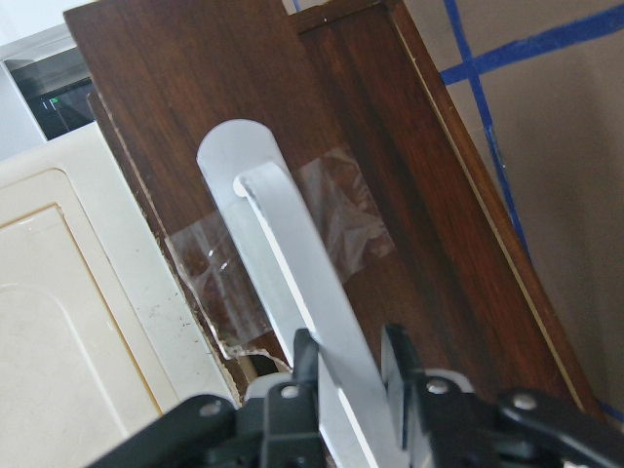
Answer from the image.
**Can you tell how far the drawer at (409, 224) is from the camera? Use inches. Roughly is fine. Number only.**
11

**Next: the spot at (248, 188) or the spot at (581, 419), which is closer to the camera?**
spot at (581, 419)

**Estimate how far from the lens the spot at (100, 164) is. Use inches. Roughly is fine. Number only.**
10

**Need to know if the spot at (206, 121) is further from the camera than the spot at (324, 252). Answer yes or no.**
Yes

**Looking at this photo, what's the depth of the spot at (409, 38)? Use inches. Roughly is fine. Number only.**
12

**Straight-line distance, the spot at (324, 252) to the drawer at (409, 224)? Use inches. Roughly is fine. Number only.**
6

